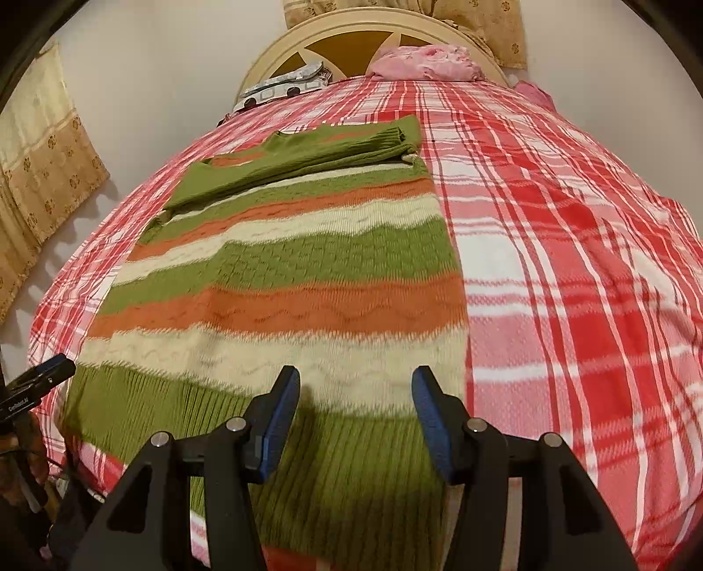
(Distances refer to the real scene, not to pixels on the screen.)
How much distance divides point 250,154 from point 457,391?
477 mm

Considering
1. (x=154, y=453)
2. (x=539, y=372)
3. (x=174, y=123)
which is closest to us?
(x=154, y=453)

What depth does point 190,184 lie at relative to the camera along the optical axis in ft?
1.017

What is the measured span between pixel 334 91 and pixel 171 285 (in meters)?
1.016

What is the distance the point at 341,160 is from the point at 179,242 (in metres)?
0.208

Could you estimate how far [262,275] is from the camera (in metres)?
0.182

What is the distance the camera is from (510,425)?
10.1cm

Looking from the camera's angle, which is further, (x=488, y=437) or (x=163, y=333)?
(x=163, y=333)

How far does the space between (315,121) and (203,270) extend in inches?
17.98

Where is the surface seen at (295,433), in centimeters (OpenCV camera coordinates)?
(-3.1, 6.1, 11.8)

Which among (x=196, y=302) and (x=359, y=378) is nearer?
(x=359, y=378)

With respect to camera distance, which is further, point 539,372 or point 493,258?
point 493,258

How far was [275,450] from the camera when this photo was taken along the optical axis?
74 millimetres

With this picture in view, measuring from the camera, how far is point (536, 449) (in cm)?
6.4

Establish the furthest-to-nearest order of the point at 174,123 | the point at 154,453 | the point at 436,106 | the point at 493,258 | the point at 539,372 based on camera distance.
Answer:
the point at 174,123 → the point at 436,106 → the point at 493,258 → the point at 539,372 → the point at 154,453

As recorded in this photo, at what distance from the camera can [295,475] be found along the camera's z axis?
0.105 meters

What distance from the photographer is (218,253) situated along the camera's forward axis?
0.208m

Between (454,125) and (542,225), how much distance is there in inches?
11.13

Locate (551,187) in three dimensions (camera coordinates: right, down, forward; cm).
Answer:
(19.5, -12.2, 20.4)

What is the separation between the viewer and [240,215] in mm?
245

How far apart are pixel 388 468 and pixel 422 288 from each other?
3.88 inches

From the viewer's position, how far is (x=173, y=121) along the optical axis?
115.9 centimetres

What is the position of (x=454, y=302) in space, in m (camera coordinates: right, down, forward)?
(0.053, -0.002, 0.144)
